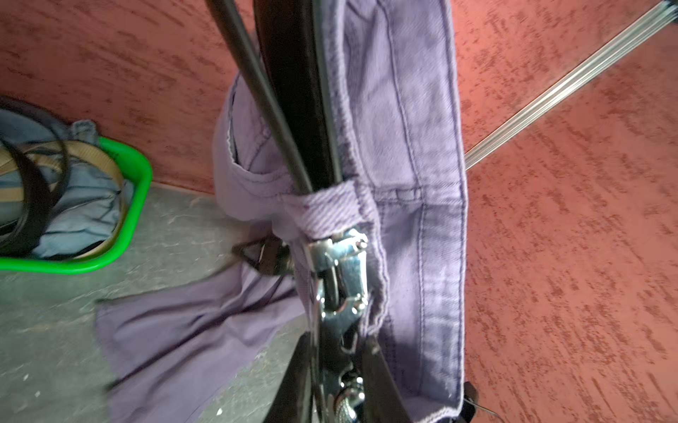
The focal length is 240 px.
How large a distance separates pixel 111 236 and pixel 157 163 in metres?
0.221

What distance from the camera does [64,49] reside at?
1.214ft

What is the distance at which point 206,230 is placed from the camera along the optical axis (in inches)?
24.19

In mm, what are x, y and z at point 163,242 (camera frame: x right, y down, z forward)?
(-397, 71, 542)

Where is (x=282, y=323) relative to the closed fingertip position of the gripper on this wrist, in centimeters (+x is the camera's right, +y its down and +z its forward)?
(-13.9, 22.4, 51.2)

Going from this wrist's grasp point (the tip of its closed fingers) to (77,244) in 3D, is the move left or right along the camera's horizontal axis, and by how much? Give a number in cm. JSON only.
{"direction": "left", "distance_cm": 42.1}

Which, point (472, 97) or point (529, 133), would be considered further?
point (529, 133)

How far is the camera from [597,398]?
509 mm

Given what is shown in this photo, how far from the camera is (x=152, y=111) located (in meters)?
0.474

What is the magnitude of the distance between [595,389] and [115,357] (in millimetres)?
959

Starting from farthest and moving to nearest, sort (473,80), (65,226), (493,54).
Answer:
(473,80) → (493,54) → (65,226)

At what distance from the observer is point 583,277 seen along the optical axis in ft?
1.821

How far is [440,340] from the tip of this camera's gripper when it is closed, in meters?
0.091

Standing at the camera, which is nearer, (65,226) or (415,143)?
(415,143)

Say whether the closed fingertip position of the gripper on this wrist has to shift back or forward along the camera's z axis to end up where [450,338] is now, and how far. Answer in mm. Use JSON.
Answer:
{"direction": "forward", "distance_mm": 54}

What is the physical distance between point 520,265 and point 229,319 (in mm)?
764

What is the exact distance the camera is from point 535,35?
1.627 ft

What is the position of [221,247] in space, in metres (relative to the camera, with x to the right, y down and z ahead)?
(-0.299, 0.092, 0.617)

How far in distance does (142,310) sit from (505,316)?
0.877 m

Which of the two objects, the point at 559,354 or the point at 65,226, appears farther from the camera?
the point at 559,354

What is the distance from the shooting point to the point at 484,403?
2.163ft

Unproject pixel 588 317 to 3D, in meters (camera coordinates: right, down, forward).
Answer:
(0.573, 0.229, 0.538)

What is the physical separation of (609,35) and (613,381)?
2.342ft

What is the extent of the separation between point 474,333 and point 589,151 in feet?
1.776

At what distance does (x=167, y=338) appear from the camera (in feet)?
1.523

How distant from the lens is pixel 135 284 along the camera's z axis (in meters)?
0.476

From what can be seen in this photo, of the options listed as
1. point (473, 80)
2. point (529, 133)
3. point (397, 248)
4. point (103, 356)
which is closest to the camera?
point (397, 248)
